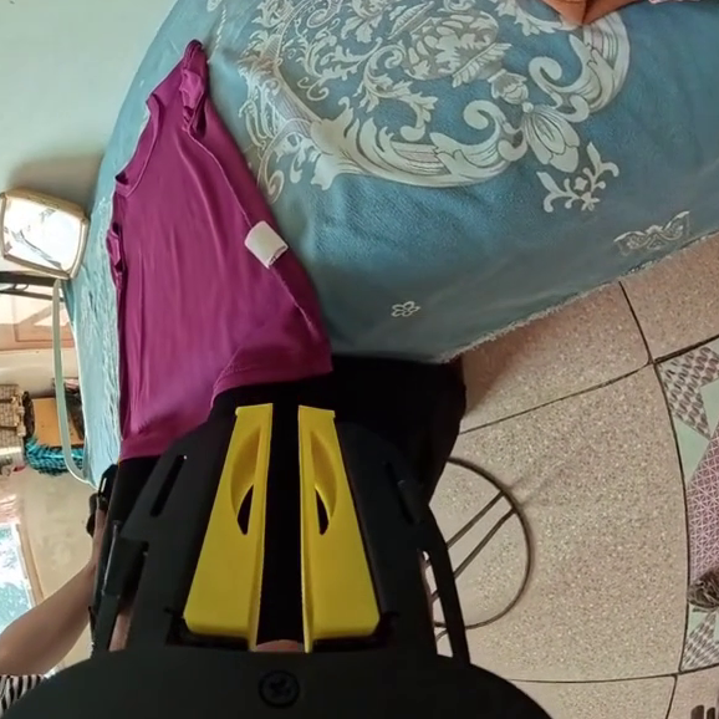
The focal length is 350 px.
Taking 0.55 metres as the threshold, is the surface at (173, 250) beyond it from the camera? no
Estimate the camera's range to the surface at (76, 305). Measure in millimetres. 1064 millimetres
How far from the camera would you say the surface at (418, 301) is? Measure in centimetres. 27.0 centimetres
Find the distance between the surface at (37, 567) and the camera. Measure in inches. 66.7 inches
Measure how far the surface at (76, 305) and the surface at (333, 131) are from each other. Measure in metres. 1.365 metres
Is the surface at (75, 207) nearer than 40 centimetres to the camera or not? no
